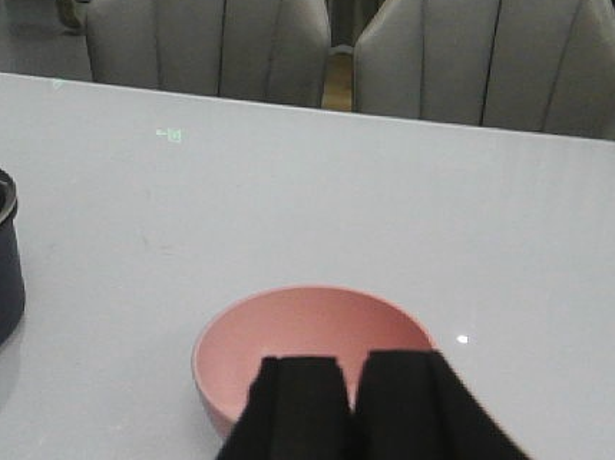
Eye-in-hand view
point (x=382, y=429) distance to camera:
9.6 cm
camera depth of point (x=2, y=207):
47.4 cm
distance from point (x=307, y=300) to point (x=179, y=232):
21.6 cm
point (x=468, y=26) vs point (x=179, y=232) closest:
point (x=179, y=232)
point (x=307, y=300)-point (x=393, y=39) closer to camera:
point (x=307, y=300)
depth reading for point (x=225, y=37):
143.9 cm
